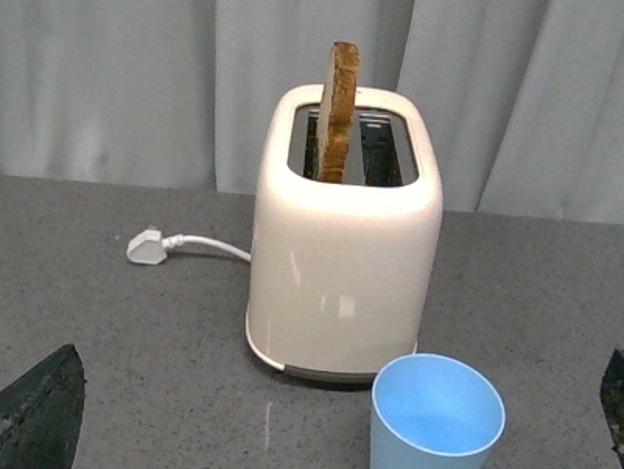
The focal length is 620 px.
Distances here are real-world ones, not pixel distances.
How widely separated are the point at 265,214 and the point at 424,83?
12.12 inches

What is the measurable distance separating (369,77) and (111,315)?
359 millimetres

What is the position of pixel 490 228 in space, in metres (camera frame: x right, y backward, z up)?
(0.201, -0.710, 0.006)

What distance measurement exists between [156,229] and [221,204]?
0.087 meters

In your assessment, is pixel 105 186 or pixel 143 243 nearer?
pixel 143 243

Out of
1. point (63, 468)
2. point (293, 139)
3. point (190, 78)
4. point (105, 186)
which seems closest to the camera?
point (63, 468)

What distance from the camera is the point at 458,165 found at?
711mm

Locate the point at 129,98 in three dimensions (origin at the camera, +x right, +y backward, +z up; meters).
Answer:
(-0.202, -0.683, 0.150)

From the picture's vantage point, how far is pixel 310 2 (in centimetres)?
61.9

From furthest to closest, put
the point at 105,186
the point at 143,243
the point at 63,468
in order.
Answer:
1. the point at 105,186
2. the point at 143,243
3. the point at 63,468

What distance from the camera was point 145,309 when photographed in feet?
1.767

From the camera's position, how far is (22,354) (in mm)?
479

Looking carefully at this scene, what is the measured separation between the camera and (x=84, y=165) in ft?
2.405

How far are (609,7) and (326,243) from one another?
1.295 ft

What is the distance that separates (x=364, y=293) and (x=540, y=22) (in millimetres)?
364

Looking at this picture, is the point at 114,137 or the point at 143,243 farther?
the point at 114,137

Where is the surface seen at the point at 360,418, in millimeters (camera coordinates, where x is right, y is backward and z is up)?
(35, -457, -136)

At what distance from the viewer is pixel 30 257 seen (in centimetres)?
59.1

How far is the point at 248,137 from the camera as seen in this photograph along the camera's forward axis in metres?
0.698

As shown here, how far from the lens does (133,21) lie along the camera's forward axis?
2.084 ft

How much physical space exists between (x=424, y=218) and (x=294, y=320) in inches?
4.53

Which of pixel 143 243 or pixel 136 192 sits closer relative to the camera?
pixel 143 243

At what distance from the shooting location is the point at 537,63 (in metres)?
0.625
